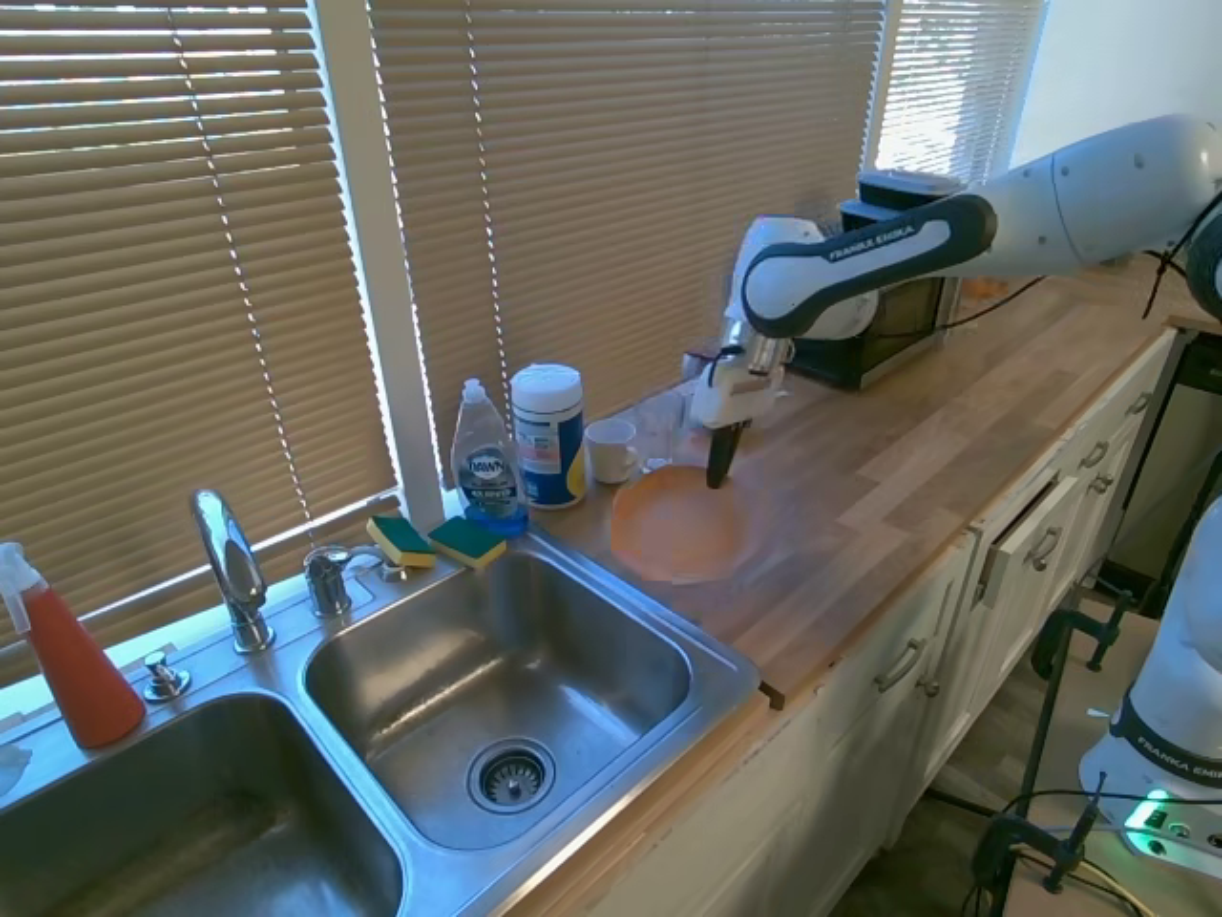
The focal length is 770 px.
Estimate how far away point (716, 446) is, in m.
1.014
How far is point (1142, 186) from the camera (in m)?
0.631
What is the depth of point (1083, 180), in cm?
65.6
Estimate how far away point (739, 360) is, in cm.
94.9
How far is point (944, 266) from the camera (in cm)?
72.1
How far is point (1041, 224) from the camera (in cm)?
68.3
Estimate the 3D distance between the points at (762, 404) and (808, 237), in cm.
23.2
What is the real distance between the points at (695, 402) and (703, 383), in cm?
2.5
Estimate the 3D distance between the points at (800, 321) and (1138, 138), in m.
0.316
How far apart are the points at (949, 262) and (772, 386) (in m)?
0.353
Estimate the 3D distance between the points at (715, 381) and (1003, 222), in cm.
34.1
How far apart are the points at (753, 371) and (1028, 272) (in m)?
0.328
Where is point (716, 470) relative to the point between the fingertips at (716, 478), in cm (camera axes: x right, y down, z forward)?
-0.2, -1.1, -1.3
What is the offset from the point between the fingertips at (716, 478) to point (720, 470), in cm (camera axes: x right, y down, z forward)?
0.3, -1.1, -1.6
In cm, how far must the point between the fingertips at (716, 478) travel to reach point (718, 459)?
3.3
